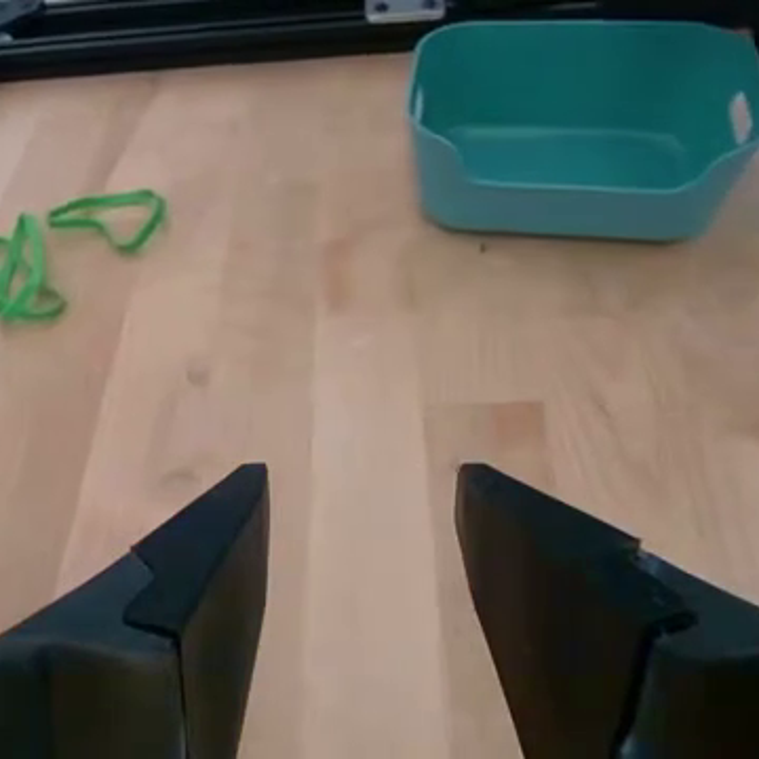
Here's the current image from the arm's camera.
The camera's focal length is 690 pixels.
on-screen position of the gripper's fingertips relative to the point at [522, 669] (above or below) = above
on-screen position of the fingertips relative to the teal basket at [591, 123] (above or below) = below
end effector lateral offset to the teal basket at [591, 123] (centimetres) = right by 15
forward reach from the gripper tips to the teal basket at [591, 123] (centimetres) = 30
